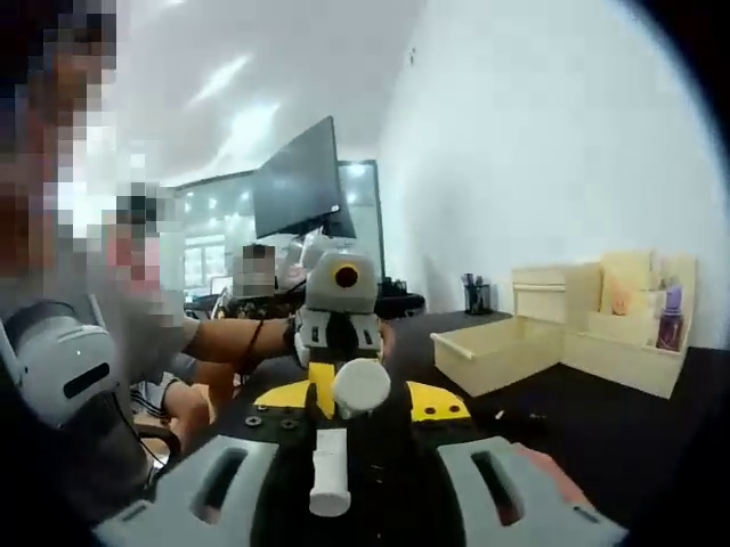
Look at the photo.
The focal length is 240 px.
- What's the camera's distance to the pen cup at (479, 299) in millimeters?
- 747 millimeters
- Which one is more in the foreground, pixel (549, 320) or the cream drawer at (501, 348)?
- the cream drawer at (501, 348)
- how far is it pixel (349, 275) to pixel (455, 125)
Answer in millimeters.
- 981 millimeters
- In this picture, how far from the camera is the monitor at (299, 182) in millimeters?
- 838 millimeters
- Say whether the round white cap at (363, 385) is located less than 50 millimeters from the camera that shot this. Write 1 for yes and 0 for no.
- 0
